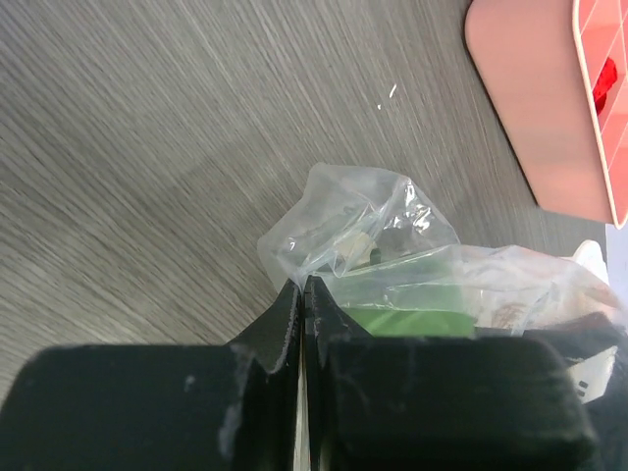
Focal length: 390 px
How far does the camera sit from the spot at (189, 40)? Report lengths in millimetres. Around 175 mm.
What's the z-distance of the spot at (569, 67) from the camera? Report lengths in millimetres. It's about 267 mm away.
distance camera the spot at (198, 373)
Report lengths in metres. About 0.032 m.
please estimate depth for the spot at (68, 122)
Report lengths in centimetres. Maybe 15.2 cm.
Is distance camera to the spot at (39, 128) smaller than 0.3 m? yes
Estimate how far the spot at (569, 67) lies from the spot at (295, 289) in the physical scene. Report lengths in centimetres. Approximately 26.8 cm.
